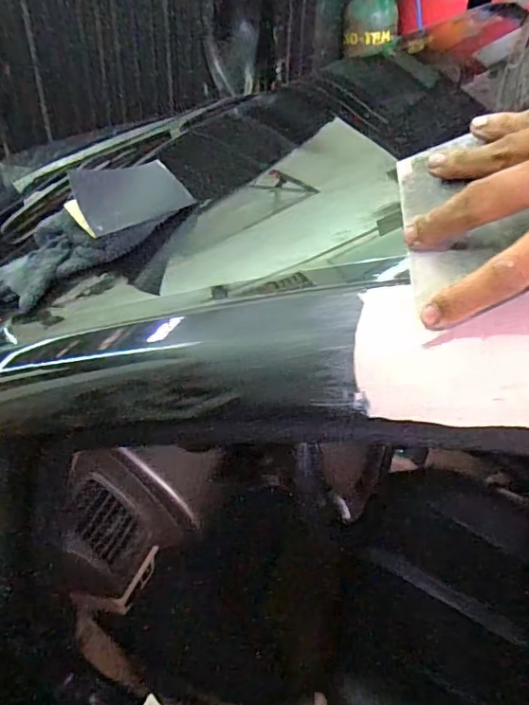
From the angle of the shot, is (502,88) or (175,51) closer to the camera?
(502,88)

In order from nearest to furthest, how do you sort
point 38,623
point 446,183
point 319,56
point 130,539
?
point 446,183
point 130,539
point 38,623
point 319,56

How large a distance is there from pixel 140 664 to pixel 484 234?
3.386 ft

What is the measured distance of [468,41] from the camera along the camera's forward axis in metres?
2.168

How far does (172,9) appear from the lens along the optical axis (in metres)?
2.364

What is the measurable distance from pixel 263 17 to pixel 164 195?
90.39 inches

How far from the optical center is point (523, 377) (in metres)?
0.273

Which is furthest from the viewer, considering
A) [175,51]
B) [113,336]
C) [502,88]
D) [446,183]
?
[175,51]

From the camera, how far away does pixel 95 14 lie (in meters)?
2.434

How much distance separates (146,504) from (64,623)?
36.7 cm

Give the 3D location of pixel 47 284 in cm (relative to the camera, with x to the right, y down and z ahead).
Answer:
(-22.2, -6.9, 55.1)

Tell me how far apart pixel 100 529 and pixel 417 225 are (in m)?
0.571

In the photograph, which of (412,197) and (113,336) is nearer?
(412,197)

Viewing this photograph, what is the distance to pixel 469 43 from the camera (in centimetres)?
217.5

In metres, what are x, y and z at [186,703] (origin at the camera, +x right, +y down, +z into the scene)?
(-0.151, 0.676, 1.039)

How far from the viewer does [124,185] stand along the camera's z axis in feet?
1.785

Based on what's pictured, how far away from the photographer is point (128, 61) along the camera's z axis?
253.8cm

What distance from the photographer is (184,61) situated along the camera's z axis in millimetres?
2484

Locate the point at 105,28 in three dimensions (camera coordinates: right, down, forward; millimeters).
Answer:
(-727, -1482, 2468)

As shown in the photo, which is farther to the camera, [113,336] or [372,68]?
[372,68]

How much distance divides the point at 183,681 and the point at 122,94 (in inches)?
99.66

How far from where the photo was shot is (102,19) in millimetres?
2447

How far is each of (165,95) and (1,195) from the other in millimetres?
1810
